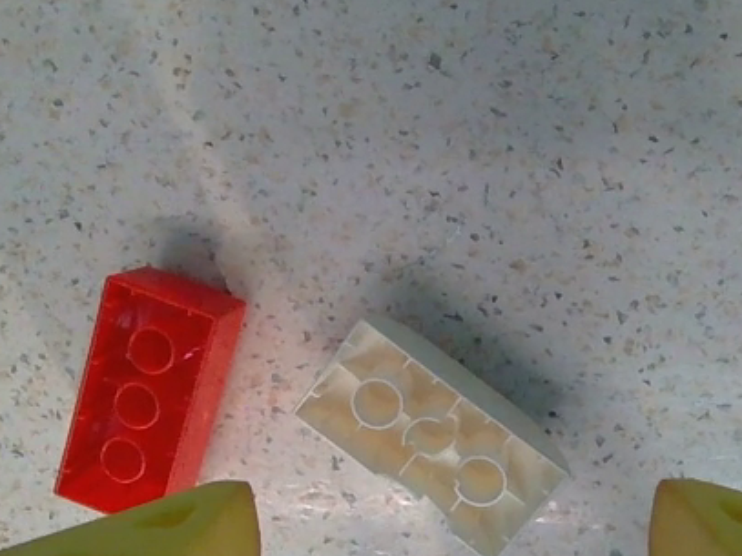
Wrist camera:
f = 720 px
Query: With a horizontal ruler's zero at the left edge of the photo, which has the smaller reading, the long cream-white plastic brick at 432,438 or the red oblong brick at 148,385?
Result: The red oblong brick
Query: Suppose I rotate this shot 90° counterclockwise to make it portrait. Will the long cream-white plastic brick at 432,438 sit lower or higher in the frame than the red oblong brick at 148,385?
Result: Higher
